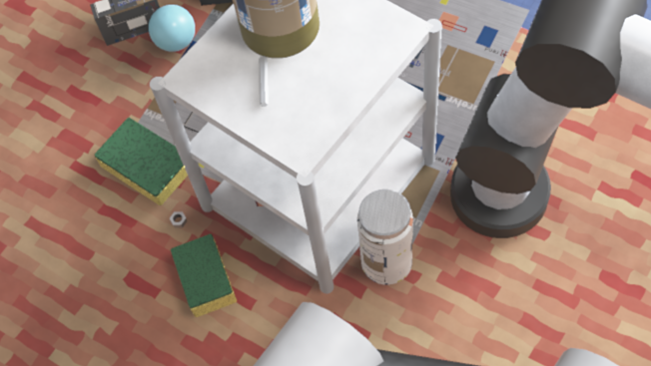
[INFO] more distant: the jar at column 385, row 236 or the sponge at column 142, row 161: sponge
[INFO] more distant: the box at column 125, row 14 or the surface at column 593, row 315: box at column 125, row 14
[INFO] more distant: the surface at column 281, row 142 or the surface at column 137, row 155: surface at column 137, row 155
